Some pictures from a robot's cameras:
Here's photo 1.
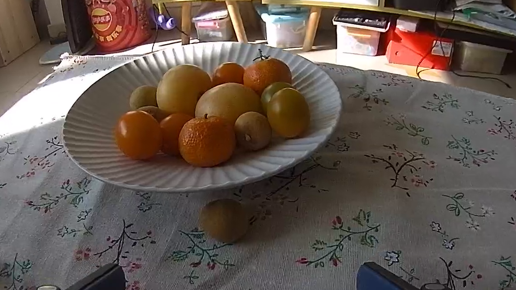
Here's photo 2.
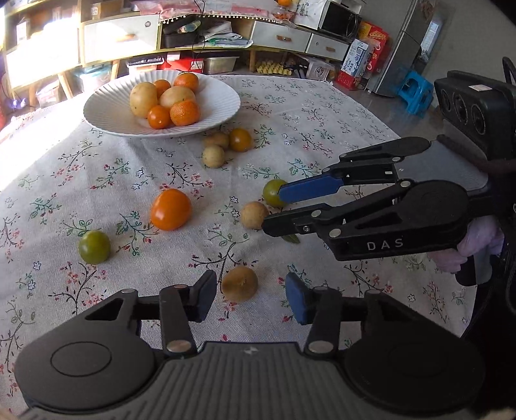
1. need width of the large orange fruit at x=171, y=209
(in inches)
Roughly 1.4 inches.
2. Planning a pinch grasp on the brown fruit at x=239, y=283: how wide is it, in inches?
Roughly 1.1 inches.
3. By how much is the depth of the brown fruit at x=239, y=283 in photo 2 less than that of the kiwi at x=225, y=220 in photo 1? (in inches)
1.5 inches.
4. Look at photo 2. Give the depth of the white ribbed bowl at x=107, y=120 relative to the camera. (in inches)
Roughly 9.0 inches.
